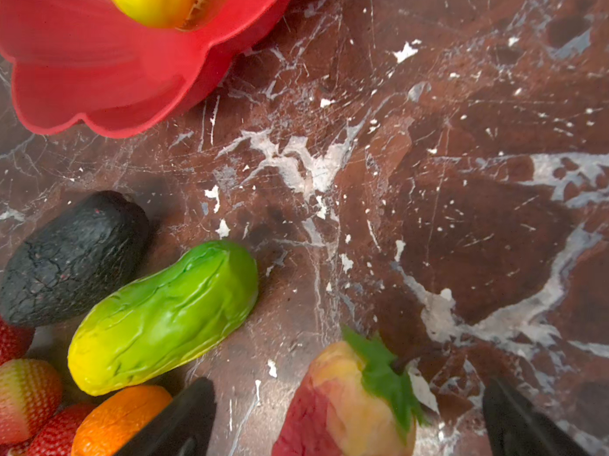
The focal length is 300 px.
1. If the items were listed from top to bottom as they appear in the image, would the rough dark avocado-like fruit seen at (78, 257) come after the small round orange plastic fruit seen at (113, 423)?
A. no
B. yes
A. no
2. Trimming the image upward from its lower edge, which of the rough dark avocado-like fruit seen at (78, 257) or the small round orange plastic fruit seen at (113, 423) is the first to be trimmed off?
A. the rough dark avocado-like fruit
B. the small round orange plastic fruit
B. the small round orange plastic fruit
